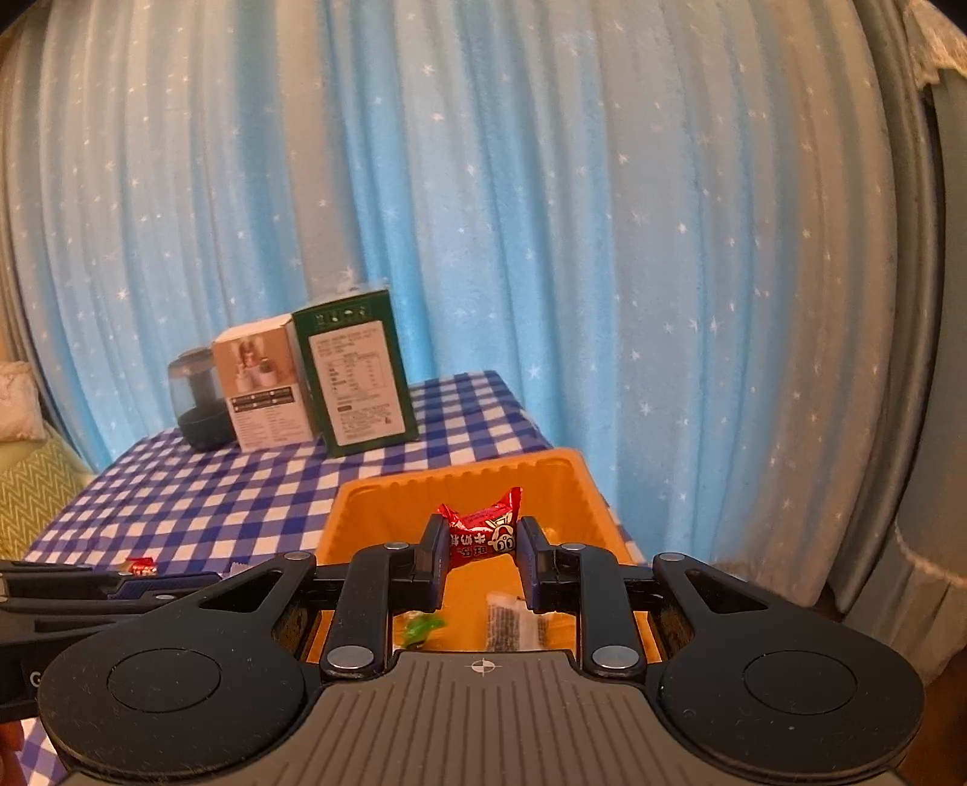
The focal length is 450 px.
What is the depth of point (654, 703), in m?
0.047
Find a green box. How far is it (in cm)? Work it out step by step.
Position in the image: (347, 337)
Endpoints: (308, 383), (402, 363)
Apparent size = √((402 - 308)² + (383 - 363)²) = 96 px
Physical size ≈ 12.3 cm
Depth = focal length × physical size / apparent size = 450 × 12.3 / 96 = 57.7 cm
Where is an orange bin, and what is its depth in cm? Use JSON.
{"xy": [374, 511], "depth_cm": 38.7}
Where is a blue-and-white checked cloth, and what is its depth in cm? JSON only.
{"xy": [169, 503], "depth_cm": 51.3}
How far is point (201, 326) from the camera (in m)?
0.899
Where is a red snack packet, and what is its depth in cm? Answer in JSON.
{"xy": [485, 533], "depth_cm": 13.6}
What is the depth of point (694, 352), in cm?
78.7
